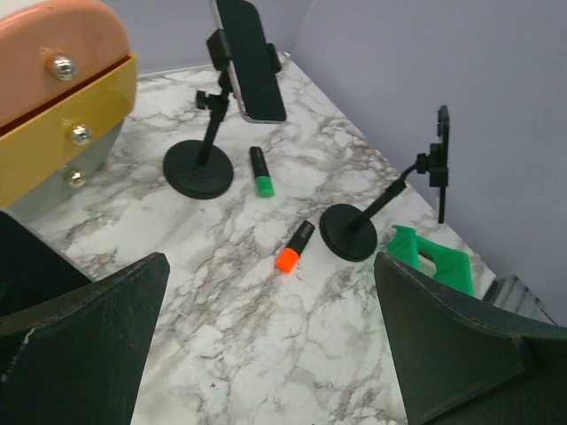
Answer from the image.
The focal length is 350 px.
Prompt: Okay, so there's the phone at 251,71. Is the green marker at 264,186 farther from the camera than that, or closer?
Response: Farther.

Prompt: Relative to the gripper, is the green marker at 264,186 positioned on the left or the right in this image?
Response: Left.

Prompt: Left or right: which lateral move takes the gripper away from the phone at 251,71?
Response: Right.

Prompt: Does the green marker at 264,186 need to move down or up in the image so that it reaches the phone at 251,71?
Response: Up.

